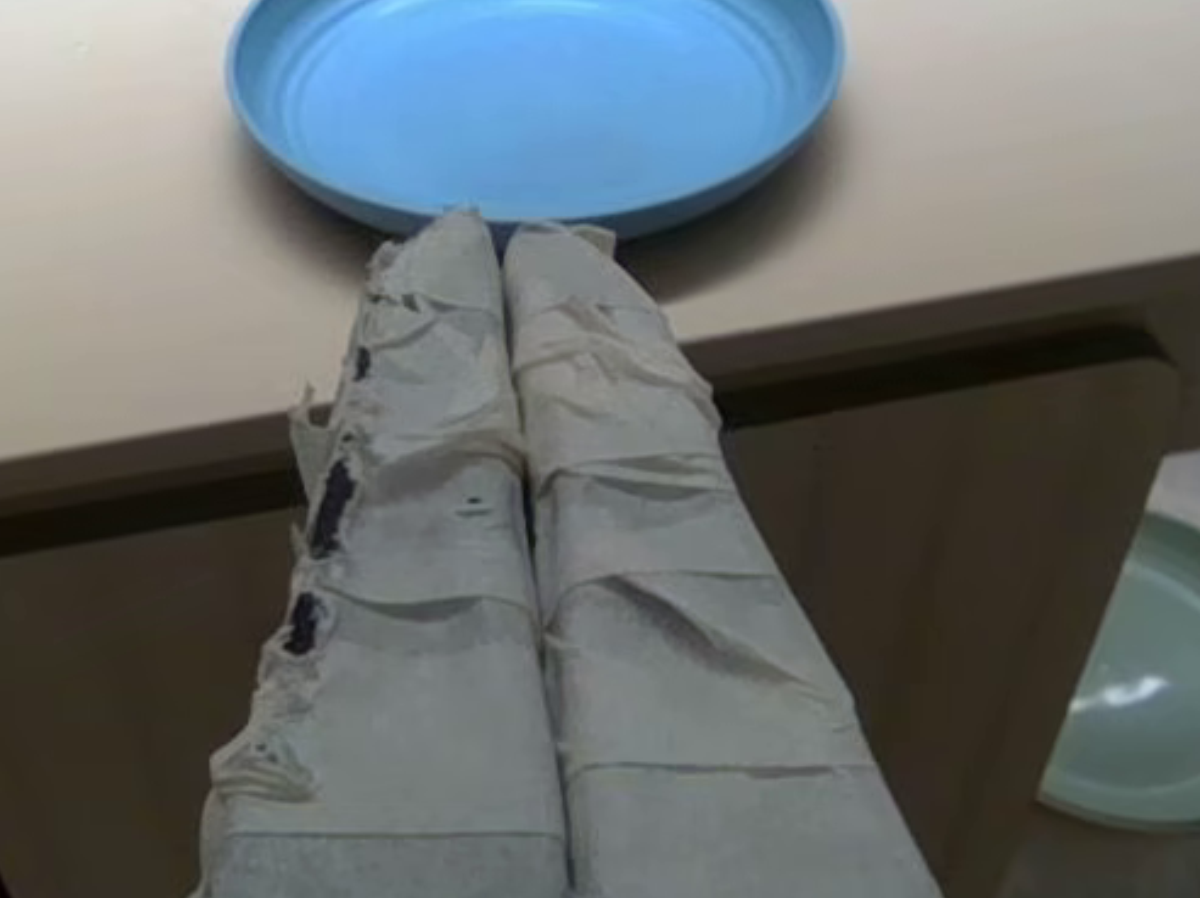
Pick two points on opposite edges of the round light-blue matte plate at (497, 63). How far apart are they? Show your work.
Real span ~ 19.8 cm
Opposite edges: (229, 58), (840, 71)
Span in the image = sqrt((840 - 229)**2 + (71 - 58)**2) = 611 px
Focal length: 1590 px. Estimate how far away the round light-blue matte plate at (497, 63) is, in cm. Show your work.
Distance from the camera = focal length * real span / span in the image = 1590 * 19.8 / 611 = 51.5 cm
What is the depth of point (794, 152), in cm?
50.2
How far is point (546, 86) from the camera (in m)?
0.534
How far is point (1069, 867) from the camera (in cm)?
77.5
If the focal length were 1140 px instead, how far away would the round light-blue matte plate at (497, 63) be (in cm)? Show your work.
Distance from the camera = focal length * real span / span in the image = 1140 * 19.8 / 611 = 36.9 cm
